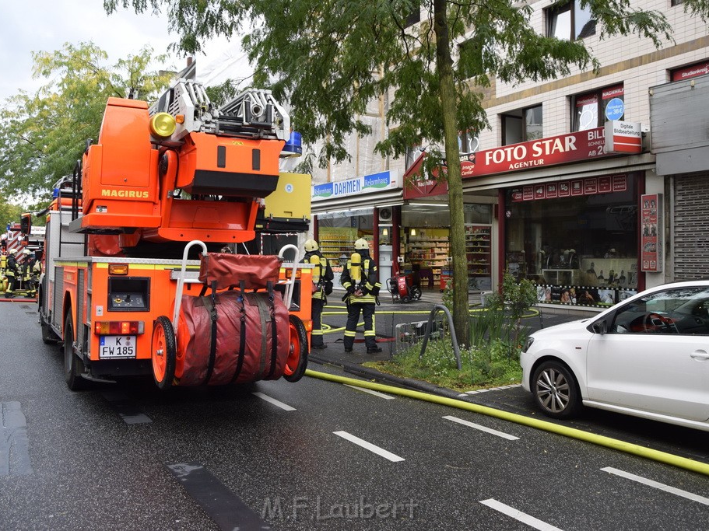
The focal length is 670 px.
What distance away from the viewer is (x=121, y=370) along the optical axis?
6.49 metres

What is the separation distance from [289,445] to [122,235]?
140 inches

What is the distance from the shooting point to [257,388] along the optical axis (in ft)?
26.8

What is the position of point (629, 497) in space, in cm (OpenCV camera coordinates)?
(189, 160, 463)

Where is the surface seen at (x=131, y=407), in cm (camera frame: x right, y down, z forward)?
(-237, 151, 703)

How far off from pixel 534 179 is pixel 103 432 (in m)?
14.0

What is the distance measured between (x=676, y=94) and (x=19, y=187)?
2821cm

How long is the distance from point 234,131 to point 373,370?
414 cm

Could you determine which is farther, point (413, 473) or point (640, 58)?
point (640, 58)

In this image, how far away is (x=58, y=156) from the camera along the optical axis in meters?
27.1

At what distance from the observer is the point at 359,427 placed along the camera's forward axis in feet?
21.0

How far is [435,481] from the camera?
4878 mm

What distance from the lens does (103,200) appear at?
6.98 metres

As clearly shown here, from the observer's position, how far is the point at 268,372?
5.95 m

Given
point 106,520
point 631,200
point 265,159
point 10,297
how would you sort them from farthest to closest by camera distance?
1. point 10,297
2. point 631,200
3. point 265,159
4. point 106,520

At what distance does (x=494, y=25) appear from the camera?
34.1 ft

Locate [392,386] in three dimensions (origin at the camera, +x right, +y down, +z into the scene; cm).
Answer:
(48, 152, 842)

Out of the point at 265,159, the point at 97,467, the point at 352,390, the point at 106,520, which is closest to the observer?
the point at 106,520

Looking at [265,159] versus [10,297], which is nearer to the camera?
[265,159]

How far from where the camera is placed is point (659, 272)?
578 inches

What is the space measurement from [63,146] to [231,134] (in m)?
23.4

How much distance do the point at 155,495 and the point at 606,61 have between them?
1627 centimetres

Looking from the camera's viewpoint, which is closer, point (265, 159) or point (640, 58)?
point (265, 159)
